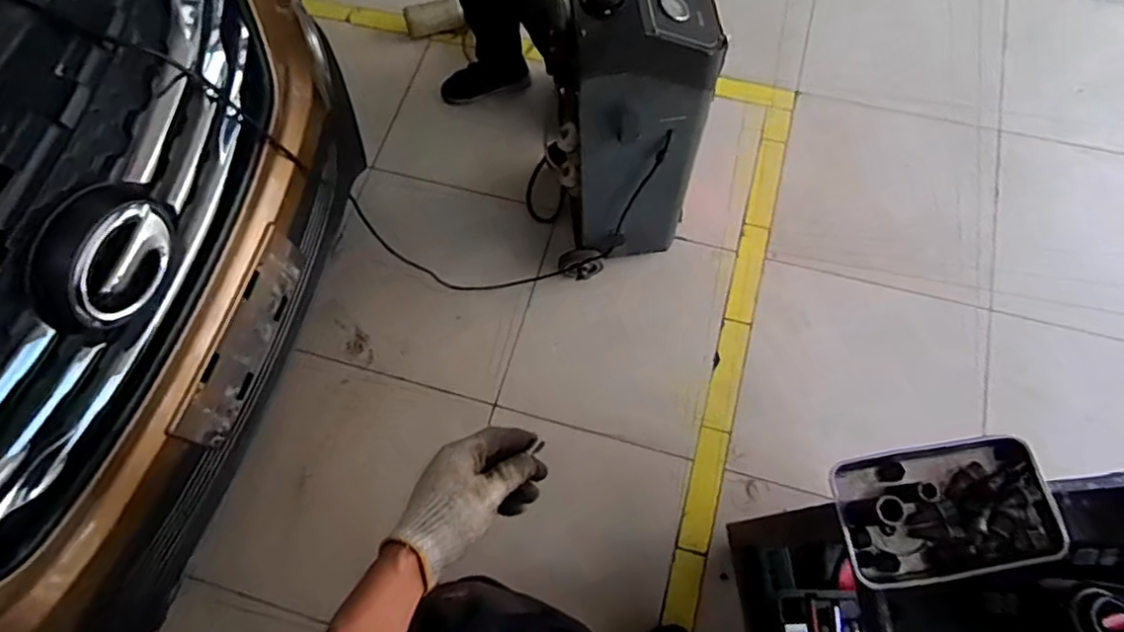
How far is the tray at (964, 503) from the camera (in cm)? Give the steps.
Opposite edges: (842, 530), (1050, 489)
True size ≈ 24.1 cm
Size in the image = sqrt((1050 - 842)^2 + (530 - 489)^2) = 212 px
Focal length ≈ 620 px
Depth = focal length * true size / size in the image = 620 * 24.1 / 212 = 70.5 cm
